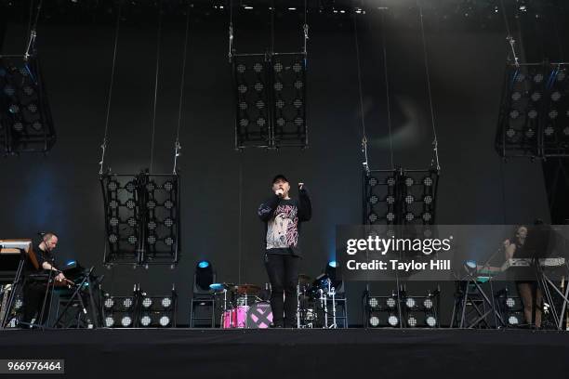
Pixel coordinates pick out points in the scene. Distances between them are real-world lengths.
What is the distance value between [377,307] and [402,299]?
37 cm

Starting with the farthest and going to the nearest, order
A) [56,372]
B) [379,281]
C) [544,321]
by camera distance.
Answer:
[379,281] > [544,321] > [56,372]

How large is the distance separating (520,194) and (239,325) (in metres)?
4.90

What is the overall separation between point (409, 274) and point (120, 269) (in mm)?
4424

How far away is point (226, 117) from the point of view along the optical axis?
34.2ft

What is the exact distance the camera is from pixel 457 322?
7.46 metres

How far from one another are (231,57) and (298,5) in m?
2.37

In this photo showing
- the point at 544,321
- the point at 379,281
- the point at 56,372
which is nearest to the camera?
the point at 56,372

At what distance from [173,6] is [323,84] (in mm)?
2779

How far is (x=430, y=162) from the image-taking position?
10156 mm

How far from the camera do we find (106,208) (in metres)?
8.87

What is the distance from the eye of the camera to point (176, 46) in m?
10.7

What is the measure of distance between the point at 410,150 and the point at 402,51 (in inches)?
68.6

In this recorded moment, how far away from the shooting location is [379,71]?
10664 millimetres

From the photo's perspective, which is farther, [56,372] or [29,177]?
[29,177]

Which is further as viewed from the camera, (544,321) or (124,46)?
(124,46)

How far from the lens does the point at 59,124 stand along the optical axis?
10258 mm

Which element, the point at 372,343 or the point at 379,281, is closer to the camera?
the point at 372,343

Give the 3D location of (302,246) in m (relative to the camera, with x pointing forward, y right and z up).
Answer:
(9.91, 0.28, -0.88)

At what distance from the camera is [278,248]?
17.7 ft

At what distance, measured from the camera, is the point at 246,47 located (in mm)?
10703

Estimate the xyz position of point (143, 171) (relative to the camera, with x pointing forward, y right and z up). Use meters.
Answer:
(8.95, -1.96, 0.25)

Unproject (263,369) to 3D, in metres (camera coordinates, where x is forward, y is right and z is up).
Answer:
(4.34, -0.14, -1.21)
